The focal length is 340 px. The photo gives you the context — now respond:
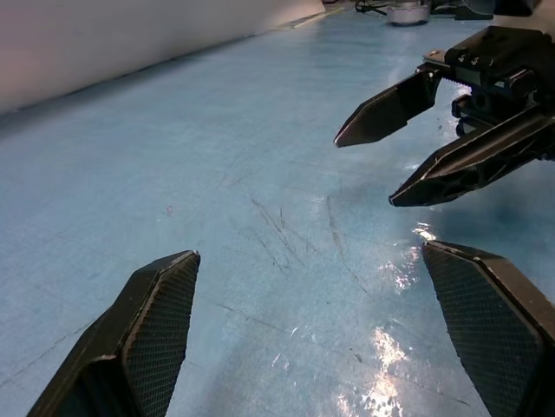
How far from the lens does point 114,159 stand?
312 millimetres

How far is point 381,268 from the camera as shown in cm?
17.9

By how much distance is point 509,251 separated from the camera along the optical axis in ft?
0.59

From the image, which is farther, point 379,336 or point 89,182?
point 89,182

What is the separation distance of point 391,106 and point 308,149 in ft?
0.32

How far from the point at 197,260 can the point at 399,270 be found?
114 mm

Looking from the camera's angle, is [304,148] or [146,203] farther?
[304,148]

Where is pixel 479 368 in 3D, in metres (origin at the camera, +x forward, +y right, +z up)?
(0.078, 0.046, -0.036)

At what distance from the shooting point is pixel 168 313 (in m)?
0.08

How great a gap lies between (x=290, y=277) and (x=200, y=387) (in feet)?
0.22

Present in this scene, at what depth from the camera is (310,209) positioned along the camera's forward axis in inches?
8.85

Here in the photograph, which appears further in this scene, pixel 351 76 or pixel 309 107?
pixel 351 76

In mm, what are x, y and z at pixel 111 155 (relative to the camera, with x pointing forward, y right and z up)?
(319, -158, 53)

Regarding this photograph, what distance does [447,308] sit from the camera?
0.09 m

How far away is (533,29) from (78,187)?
31.6 centimetres

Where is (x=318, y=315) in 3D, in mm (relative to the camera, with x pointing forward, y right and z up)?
(159, 18, -49)

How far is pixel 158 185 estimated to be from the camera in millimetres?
266

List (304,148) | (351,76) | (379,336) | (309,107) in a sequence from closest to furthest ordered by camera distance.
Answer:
(379,336) < (304,148) < (309,107) < (351,76)

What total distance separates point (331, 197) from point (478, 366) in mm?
162

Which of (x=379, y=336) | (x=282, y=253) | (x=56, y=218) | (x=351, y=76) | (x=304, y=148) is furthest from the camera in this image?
(x=351, y=76)

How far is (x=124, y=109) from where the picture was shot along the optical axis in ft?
1.36

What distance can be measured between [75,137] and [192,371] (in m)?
0.32

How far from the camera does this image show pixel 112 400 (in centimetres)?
6.1
